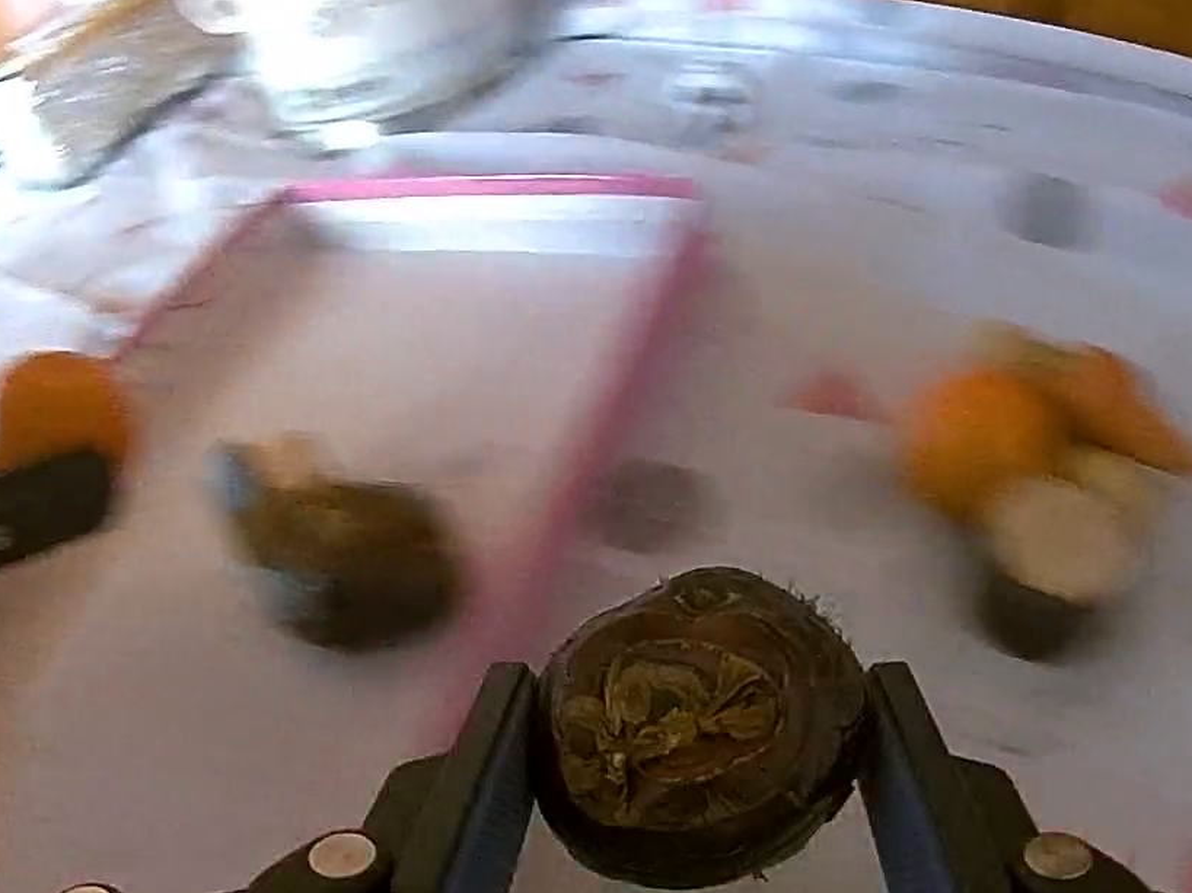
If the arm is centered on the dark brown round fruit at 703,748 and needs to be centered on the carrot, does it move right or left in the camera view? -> right
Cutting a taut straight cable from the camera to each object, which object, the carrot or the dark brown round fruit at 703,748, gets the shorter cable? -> the dark brown round fruit
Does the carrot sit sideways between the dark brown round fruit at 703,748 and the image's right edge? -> yes
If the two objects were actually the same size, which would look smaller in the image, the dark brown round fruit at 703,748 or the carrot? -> the carrot
